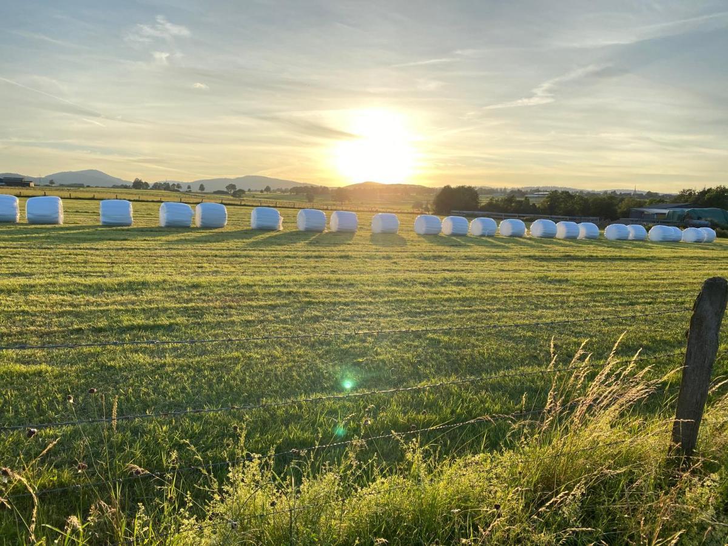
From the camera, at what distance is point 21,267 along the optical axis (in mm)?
12781

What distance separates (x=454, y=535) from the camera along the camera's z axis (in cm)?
314

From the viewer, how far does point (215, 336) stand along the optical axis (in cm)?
802

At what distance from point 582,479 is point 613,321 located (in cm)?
781

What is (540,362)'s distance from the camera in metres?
7.39

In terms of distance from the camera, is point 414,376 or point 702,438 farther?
point 414,376

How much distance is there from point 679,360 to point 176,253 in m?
15.4

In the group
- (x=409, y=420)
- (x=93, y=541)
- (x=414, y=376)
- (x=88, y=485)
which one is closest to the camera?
(x=93, y=541)

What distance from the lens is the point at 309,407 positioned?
17.4ft

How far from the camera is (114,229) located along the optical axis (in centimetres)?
2459

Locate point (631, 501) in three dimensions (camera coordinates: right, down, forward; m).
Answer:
(1.89, 1.61, 3.35)

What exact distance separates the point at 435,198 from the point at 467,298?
202 ft

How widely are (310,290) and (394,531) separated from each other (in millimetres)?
9002

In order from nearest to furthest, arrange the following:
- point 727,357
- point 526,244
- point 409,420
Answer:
point 409,420 → point 727,357 → point 526,244

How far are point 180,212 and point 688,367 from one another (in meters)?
27.6

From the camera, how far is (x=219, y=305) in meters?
10.0

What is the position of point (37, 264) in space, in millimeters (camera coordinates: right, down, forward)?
(-9244, -232, 13430)

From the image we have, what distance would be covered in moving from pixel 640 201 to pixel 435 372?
253 ft

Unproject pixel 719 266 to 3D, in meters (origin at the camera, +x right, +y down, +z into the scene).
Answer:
(17.37, -0.34, 23.17)

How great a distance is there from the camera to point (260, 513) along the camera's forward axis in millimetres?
2980

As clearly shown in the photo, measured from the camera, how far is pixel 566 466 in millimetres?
3627

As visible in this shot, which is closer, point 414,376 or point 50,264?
point 414,376
